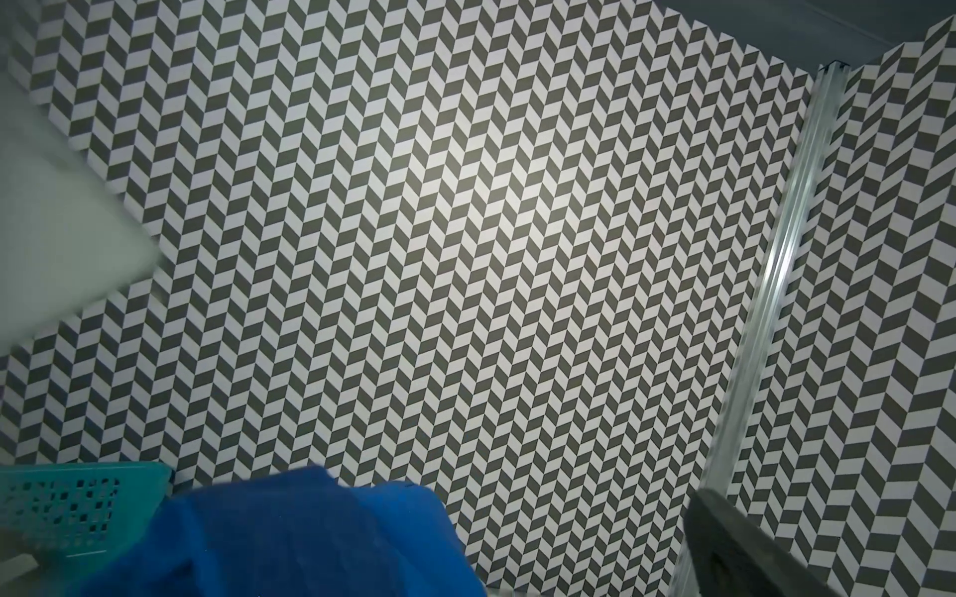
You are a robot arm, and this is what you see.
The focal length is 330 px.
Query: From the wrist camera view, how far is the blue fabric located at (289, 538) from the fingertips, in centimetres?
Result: 6.6
